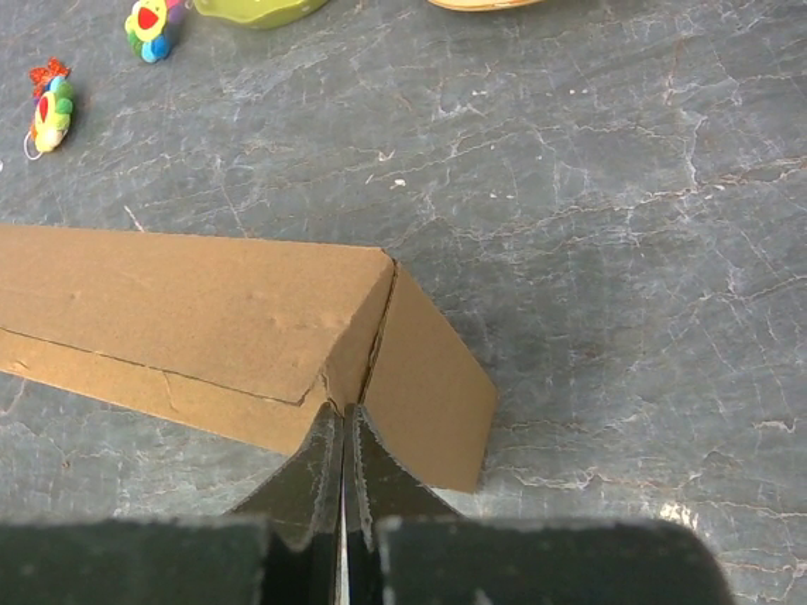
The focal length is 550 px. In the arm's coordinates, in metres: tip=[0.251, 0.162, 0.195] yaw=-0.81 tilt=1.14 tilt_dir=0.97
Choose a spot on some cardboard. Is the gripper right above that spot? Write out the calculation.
Cardboard: pixel (229, 337)
Spot straight below the gripper: (414, 430)
Error right in the picture ≈ -0.028 m
Error up in the picture ≈ 0.021 m
Picture right, in the arm's axes = (cos(yaw), sin(yaw)) = (cos(-0.81), sin(-0.81)) = (0.689, -0.724)
Picture up, in the arm's axes = (-sin(yaw), cos(yaw)) = (0.724, 0.689)
Move = error right × picture right + error up × picture up = -0.028 × (0.689, -0.724) + 0.021 × (0.724, 0.689) = (-0.004, 0.035) m
New position = tip + move = (0.251, 0.162) + (-0.004, 0.035) = (0.247, 0.197) m
Distance to move = √((-0.004)² + 0.035²) = 0.035 m
Lined up (within 0.02 m)? 0.035 ≥ 0.02, so no
